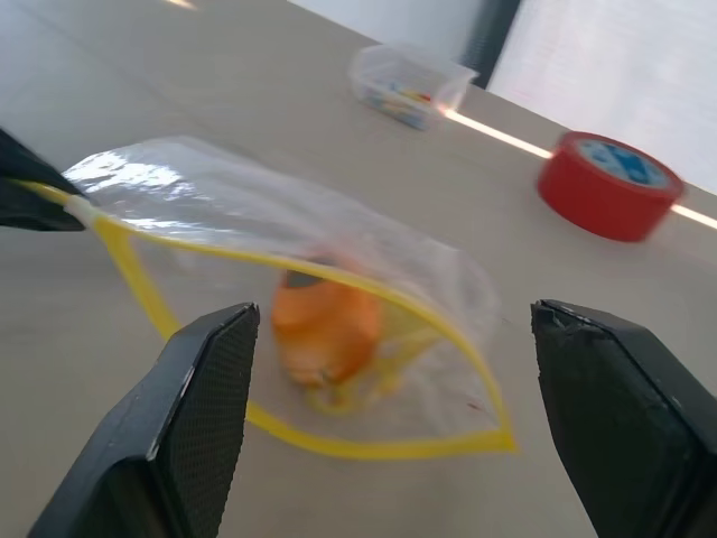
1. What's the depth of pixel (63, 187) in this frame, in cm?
14.8
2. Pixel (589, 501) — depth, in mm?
75
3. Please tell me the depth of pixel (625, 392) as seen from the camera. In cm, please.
6.6
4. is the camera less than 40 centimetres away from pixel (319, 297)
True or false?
true
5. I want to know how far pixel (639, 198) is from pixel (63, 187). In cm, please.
37.3
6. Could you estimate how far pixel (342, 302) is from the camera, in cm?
17.0
